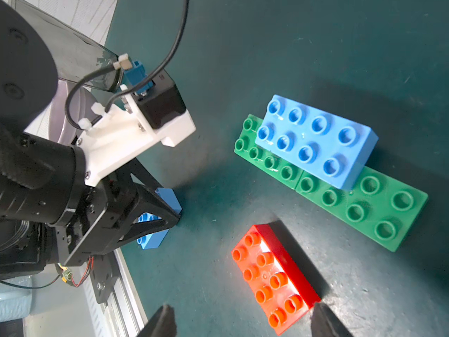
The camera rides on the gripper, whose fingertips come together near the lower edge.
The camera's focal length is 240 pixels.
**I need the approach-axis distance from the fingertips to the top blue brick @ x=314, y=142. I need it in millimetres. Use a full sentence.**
For the fingertips to be even with the top blue brick @ x=314, y=142, the arm must advance 69 millimetres.

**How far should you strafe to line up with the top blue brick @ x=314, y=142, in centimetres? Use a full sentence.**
Laterally, the top blue brick @ x=314, y=142 lies away from the gripper tips by 4 centimetres to the right.

